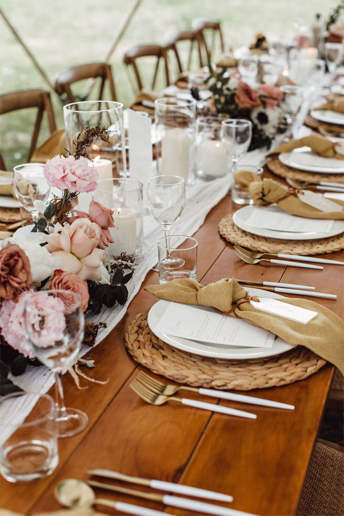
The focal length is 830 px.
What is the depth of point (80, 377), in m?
1.26
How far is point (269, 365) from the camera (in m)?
1.26
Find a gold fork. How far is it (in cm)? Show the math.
Location: (205, 392)
Edge pixels: (136, 377), (293, 407)
Size in the image = sqrt((293 - 136)^2 + (407 - 377)^2) = 160 px
Real size ≈ 23.3 cm
Depth = focal length * real size / size in the image = 830 * 23.3 / 160 = 120.9 cm
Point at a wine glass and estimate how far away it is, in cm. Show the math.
Location: (56, 344)
Edge pixels: (49, 291), (70, 435)
Size in the image = sqrt((70 - 49)^2 + (435 - 291)^2) = 146 px
Real size ≈ 19.7 cm
Depth = focal length * real size / size in the image = 830 * 19.7 / 146 = 112.0 cm
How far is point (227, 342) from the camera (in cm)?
127.8
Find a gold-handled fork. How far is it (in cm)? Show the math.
Location: (184, 401)
Edge pixels: (130, 386), (256, 416)
Size in the image = sqrt((256 - 130)^2 + (416 - 386)^2) = 130 px
Real size ≈ 18.8 cm
Depth = focal length * real size / size in the image = 830 * 18.8 / 130 = 120.0 cm
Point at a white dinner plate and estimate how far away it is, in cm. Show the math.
Location: (216, 347)
Edge pixels: (148, 325), (294, 346)
Size in the image = sqrt((294 - 148)^2 + (346 - 325)^2) = 148 px
Real size ≈ 22.4 cm
Depth = focal length * real size / size in the image = 830 * 22.4 / 148 = 125.6 cm
